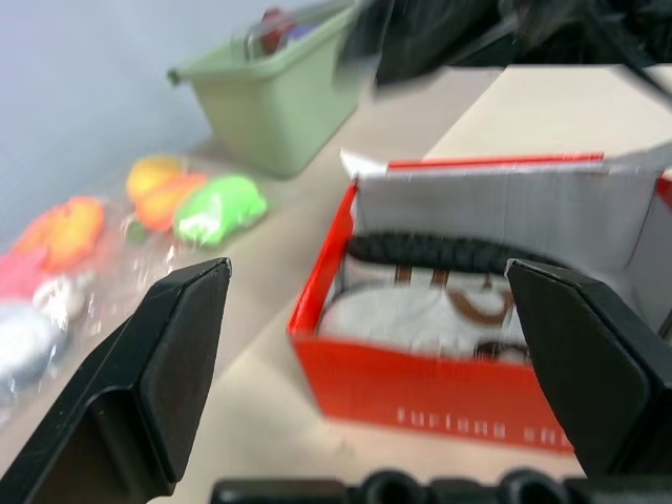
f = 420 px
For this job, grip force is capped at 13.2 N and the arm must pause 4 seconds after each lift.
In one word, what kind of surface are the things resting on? Table
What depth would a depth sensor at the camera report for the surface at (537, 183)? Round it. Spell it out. Twenty-six centimetres
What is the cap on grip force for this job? 13.2 N
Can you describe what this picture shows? Black gripper fingers are near an open red box holding white and dark items, with colorful objects in clear plastic and a green bin off to the left.
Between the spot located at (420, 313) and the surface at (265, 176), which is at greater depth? The surface at (265, 176)
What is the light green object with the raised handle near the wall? A plastic basket or bin
